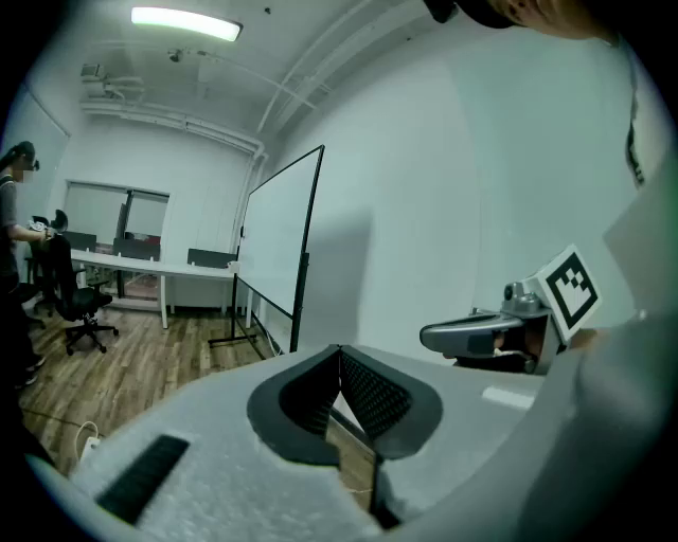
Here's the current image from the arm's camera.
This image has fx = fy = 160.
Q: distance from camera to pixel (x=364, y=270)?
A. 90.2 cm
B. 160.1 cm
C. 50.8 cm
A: A. 90.2 cm
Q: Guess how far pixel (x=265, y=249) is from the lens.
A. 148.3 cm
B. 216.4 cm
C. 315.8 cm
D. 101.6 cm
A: D. 101.6 cm
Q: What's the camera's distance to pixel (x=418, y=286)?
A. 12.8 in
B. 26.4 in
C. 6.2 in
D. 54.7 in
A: B. 26.4 in
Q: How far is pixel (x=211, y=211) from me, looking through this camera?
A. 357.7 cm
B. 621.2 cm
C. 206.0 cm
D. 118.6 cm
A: C. 206.0 cm
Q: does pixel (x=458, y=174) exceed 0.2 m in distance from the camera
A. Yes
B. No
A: A. Yes
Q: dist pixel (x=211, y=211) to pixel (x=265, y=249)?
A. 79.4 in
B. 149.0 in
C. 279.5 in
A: A. 79.4 in
